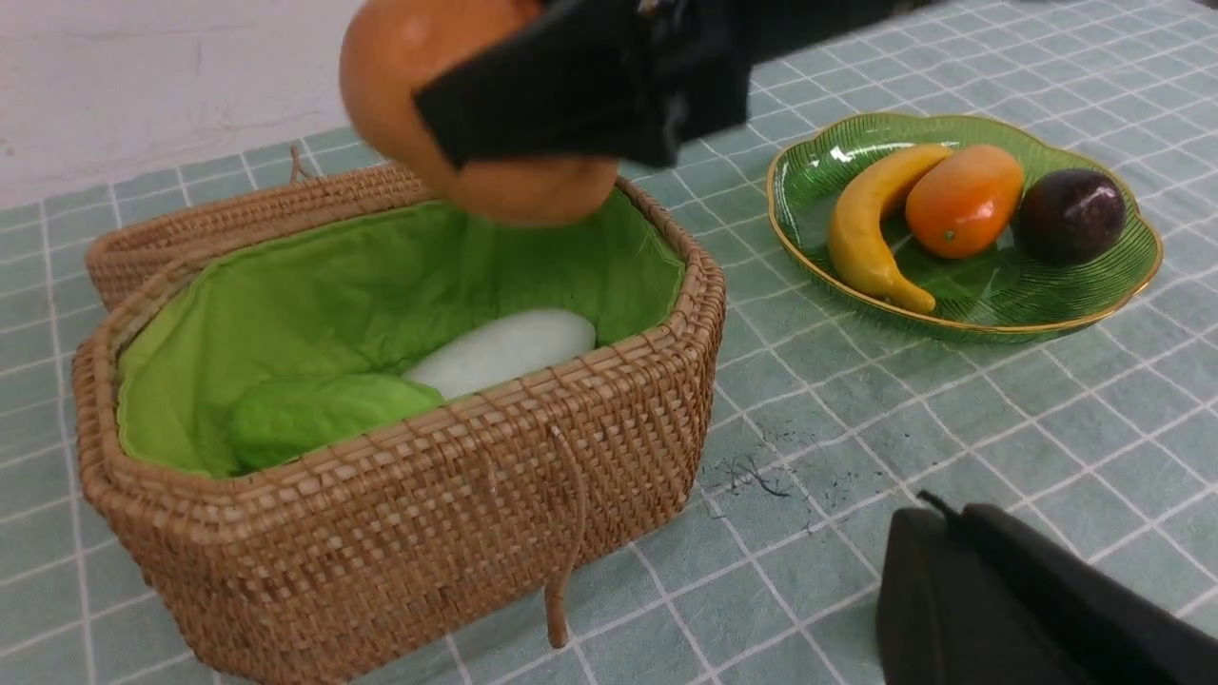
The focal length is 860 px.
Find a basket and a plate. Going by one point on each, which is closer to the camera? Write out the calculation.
Basket: pixel (319, 562), depth ≈ 30.8 cm
Plate: pixel (1012, 301), depth ≈ 53.1 cm
Compare the depths: 30.8 < 53.1
Closer: basket
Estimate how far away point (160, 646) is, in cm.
38.9
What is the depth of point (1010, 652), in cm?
8.4
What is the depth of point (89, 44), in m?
0.61
